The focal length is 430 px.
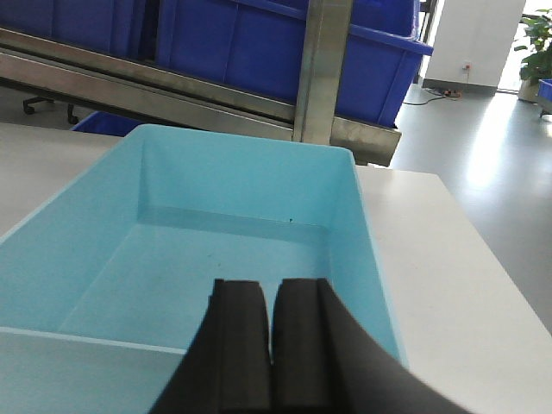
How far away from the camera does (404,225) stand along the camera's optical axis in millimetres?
574

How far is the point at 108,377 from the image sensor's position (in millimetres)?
226

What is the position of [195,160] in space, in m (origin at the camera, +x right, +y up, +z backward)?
(-0.093, 0.039, -0.502)

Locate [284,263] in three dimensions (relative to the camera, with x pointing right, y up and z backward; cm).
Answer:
(1.0, -7.4, -44.9)

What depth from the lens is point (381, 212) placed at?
59.8 centimetres

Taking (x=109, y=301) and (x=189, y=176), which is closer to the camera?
(x=109, y=301)

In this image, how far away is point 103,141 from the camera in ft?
2.336

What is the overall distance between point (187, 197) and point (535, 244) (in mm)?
2073

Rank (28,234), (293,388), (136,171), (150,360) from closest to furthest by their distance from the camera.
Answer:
(293,388) < (150,360) < (28,234) < (136,171)

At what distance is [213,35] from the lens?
73.7cm

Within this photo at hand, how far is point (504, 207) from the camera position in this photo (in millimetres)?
2412

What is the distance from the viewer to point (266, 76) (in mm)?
740

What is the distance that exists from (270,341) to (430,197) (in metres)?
0.622

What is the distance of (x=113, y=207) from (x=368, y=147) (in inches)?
17.76

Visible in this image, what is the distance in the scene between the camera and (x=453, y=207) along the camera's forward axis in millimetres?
630

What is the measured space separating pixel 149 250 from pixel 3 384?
0.715 feet

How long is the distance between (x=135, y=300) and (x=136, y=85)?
474 mm

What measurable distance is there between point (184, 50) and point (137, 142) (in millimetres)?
345

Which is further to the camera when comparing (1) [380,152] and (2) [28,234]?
(1) [380,152]

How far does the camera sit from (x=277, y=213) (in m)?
0.519

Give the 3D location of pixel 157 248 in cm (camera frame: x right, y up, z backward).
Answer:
(-12.4, -5.9, -45.2)

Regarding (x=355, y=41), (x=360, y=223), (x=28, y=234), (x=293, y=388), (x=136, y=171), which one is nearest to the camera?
(x=293, y=388)
